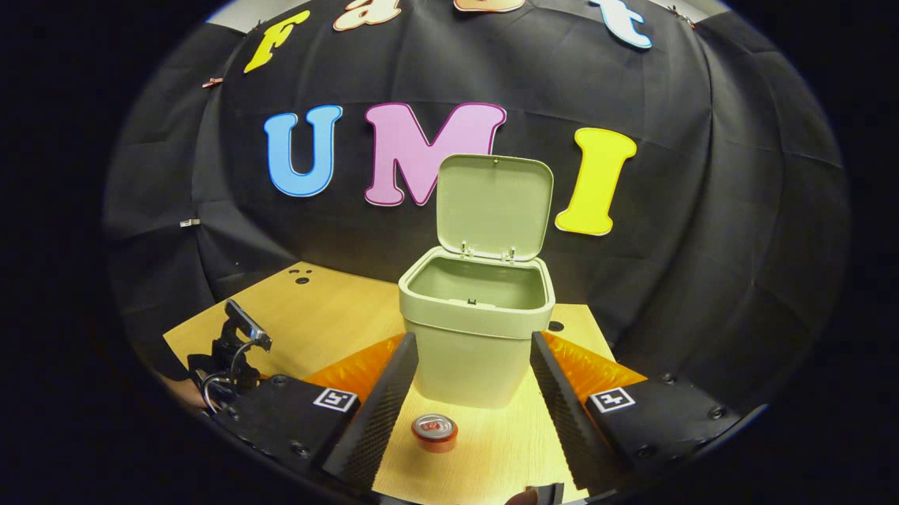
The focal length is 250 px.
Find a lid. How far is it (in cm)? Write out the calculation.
Pixel: (493, 188)
Edge pixels: (437, 201), (549, 212)
Size in the image = sqrt((549 - 437)^2 + (212 - 201)^2) = 113 px
True size ≈ 19.2 cm
Distance from the camera = focal length * true size / size in the image = 250 * 19.2 / 113 = 42.5 cm
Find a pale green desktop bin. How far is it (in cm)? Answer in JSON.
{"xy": [476, 285], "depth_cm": 48.6}
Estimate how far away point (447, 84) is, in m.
0.499
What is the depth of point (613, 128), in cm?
48.5
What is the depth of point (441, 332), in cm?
27.8
